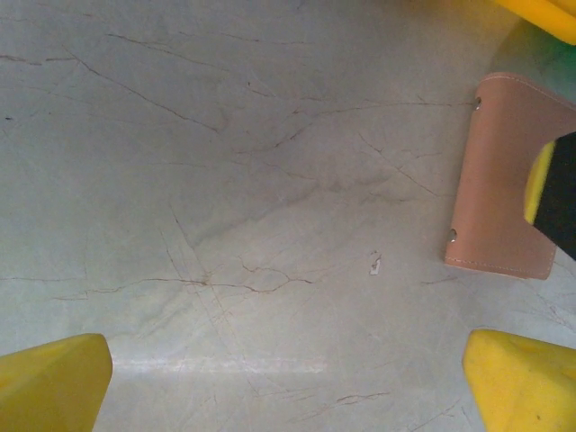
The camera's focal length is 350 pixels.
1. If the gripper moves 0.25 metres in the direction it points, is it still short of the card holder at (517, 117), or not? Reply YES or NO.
NO
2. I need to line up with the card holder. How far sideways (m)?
right 0.123 metres
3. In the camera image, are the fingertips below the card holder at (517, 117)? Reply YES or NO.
YES
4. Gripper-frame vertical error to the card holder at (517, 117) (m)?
up 0.039 metres
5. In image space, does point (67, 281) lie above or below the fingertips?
above
